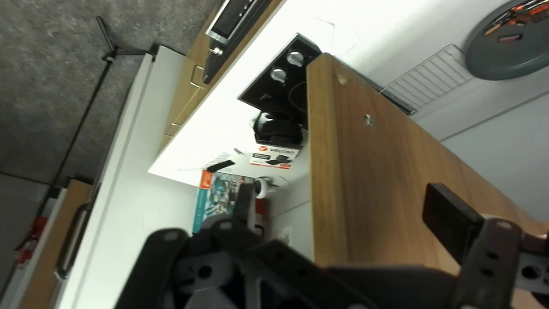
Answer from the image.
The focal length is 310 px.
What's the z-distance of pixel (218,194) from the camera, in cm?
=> 138.9
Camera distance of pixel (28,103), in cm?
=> 243.8
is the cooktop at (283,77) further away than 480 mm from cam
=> Yes.
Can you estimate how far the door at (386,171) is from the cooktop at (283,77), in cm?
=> 75.1
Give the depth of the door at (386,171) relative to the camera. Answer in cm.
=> 19.0
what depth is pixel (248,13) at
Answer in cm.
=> 104.2
